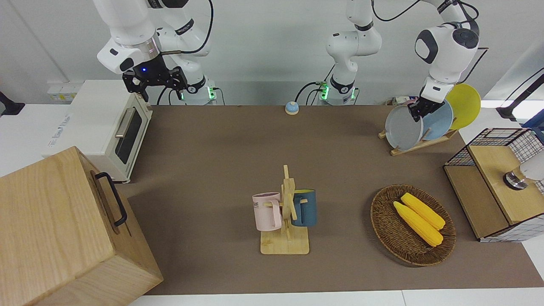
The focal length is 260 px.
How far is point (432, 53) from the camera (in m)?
0.779
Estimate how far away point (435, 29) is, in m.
0.781
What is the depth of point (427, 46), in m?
0.785
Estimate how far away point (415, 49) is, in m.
0.841
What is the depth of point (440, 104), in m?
0.939
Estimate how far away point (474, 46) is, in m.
0.705
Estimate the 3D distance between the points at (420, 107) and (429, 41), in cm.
23.5
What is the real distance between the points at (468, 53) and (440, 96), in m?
0.133
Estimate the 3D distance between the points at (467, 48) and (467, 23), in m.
0.149
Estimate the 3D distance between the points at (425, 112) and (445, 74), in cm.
20.9
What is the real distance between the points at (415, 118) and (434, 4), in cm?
38.3
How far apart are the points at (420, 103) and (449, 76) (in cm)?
14.5
